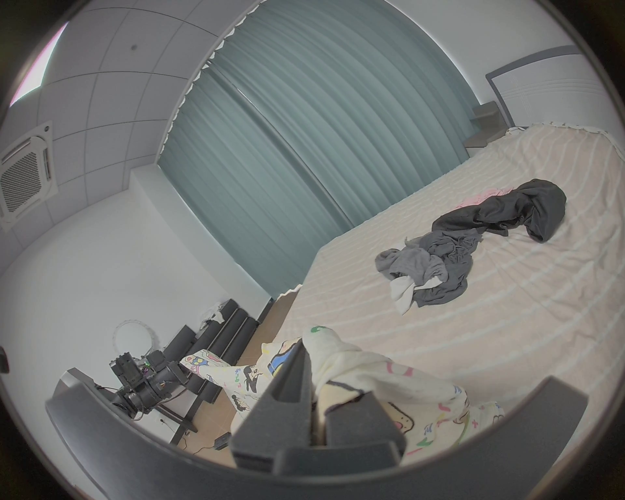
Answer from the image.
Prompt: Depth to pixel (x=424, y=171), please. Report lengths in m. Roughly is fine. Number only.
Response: 1.2

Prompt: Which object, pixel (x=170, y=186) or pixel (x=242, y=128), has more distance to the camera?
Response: pixel (x=170, y=186)

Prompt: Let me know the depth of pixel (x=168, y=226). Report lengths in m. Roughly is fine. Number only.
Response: 1.8

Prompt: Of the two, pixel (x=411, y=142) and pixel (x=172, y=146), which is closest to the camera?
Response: pixel (x=411, y=142)

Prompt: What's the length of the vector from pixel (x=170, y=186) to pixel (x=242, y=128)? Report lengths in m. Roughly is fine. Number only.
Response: 1.5

